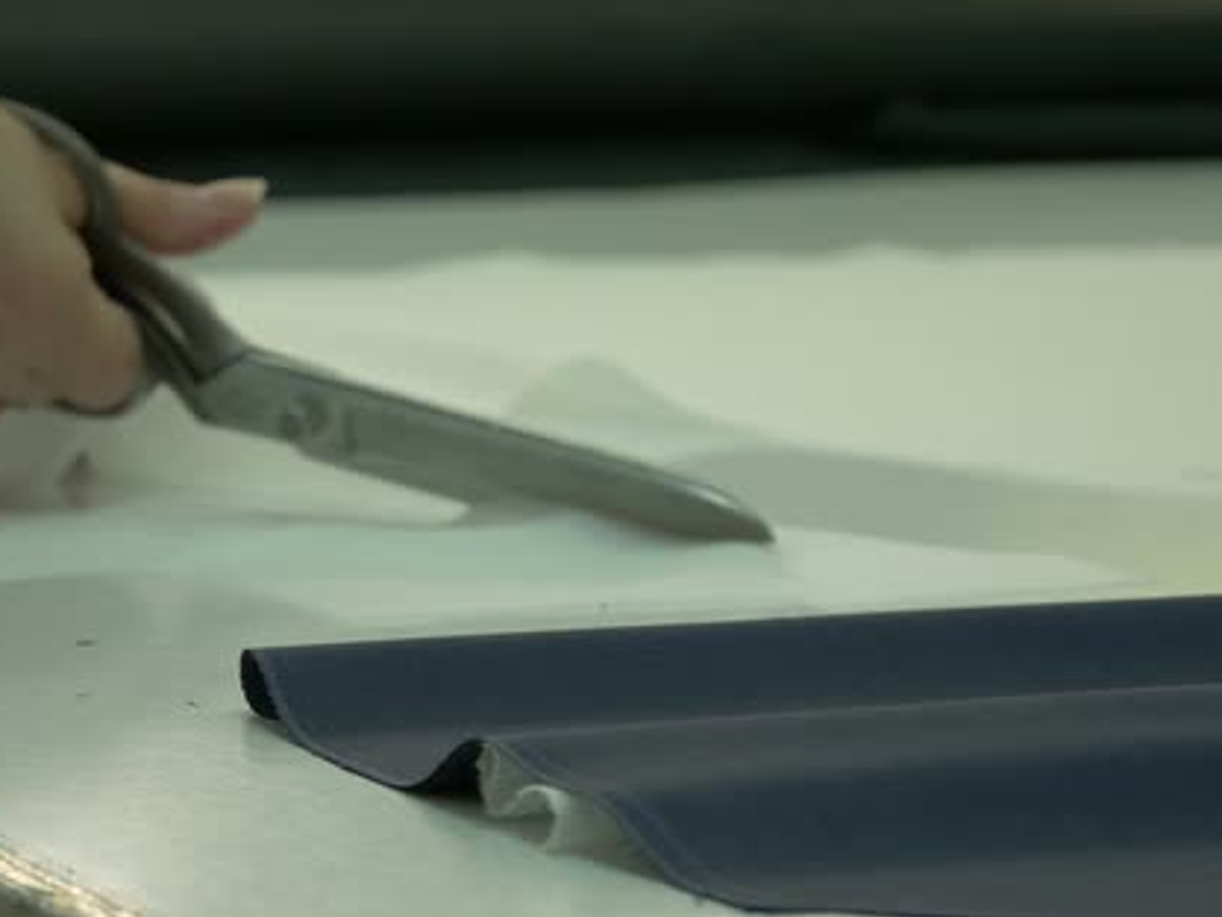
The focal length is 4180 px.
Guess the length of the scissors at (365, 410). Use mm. 229 mm.
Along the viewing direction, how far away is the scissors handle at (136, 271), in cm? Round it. 112 cm.
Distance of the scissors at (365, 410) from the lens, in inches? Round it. 43 in.
